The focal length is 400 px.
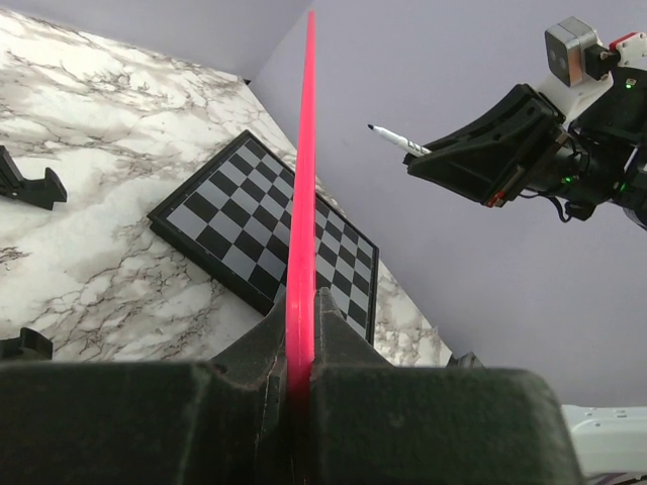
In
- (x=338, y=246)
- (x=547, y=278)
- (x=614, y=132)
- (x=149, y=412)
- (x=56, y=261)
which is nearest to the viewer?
(x=149, y=412)

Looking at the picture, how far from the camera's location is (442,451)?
31 millimetres

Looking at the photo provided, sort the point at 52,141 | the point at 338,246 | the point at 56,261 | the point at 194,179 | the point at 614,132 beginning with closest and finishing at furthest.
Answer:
the point at 56,261 → the point at 614,132 → the point at 52,141 → the point at 194,179 → the point at 338,246

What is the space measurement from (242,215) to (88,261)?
194 millimetres

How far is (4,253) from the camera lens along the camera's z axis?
296 millimetres

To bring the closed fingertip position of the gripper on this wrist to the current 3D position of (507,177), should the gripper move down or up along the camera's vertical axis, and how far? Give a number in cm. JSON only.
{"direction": "up", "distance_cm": 8.3}

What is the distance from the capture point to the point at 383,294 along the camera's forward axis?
2.252 feet

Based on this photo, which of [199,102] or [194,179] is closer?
[194,179]

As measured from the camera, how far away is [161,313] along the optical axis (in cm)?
35.9

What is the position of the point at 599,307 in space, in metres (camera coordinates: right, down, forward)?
(0.458, 0.101, 0.655)

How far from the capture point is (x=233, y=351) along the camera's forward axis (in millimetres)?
86

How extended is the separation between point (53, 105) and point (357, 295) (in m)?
0.436

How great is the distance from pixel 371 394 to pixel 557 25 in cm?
39.7

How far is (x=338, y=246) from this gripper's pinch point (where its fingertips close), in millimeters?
485

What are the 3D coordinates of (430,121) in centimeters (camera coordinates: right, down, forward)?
(19.1, -23.1, 72.6)

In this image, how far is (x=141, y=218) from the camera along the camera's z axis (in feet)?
1.340

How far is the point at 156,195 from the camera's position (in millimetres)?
444

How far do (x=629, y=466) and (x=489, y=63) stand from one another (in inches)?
23.53

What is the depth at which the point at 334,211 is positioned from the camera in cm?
69.9

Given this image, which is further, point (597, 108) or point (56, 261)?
point (597, 108)

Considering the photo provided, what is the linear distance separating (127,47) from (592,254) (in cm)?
80.5

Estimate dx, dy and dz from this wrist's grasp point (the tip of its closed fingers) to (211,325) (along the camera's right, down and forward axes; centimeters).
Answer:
(-10.7, 5.9, 24.1)

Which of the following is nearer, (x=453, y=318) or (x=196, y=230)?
(x=196, y=230)

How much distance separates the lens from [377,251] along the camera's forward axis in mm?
726

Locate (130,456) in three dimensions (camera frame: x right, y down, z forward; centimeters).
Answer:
(-1.5, 1.6, 3.0)

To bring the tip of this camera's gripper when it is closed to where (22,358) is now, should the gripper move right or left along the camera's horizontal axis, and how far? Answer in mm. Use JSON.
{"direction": "left", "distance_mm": 182}

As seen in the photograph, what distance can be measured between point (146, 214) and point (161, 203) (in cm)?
2.2
